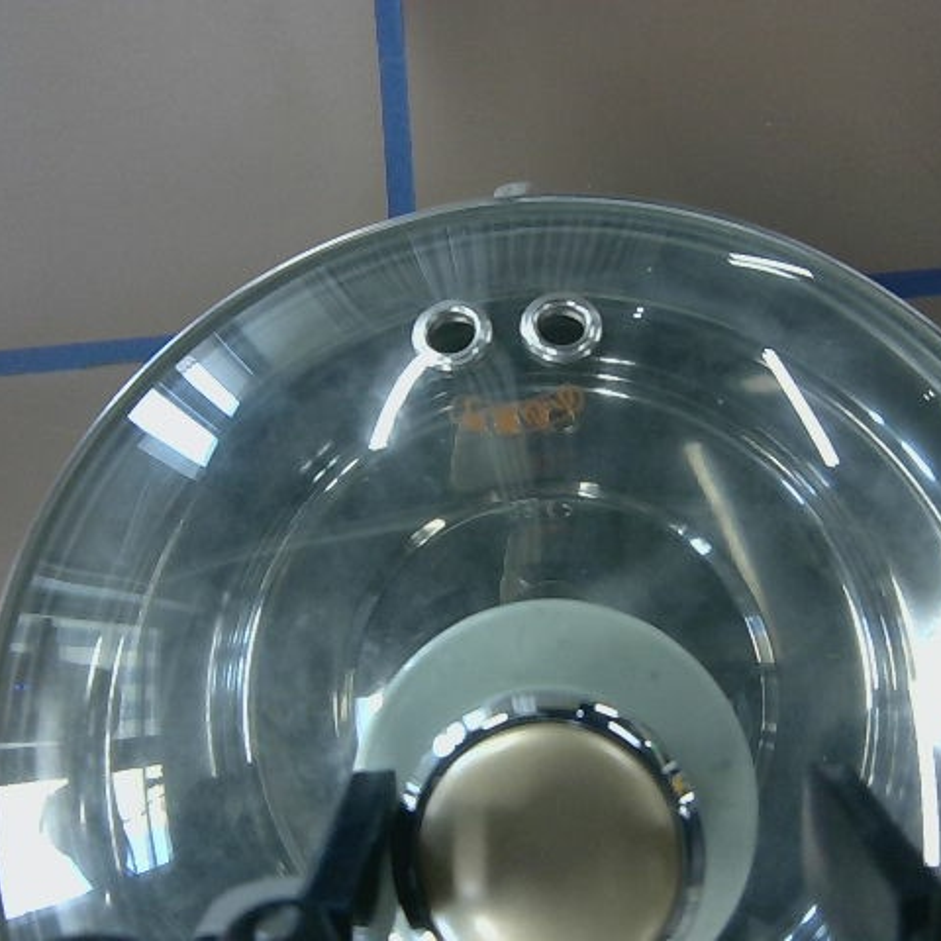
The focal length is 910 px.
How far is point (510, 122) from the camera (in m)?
0.337
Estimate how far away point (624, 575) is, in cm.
19.8
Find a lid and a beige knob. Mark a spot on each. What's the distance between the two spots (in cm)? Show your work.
Lid: pixel (742, 491), depth ≈ 19.6 cm
Beige knob: pixel (549, 838), depth ≈ 13.4 cm
Offset in the image plane ≈ 6.5 cm
Depth offset = 19.6 - 13.4 = 6.2 cm
Distance = sqrt(offset in the image plane^2 + depth offset^2) = sqrt(6.5^2 + 6.2^2) = 9.0 cm
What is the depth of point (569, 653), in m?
0.155
